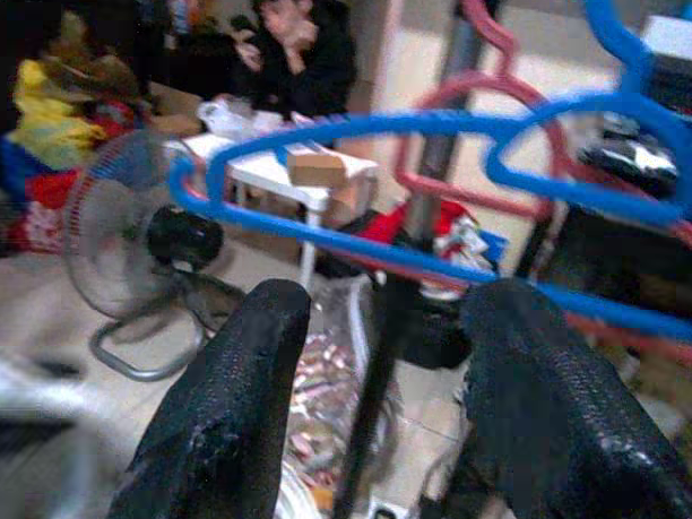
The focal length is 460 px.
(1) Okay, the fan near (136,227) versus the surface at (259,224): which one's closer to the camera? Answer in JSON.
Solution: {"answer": "surface at (259,224)"}
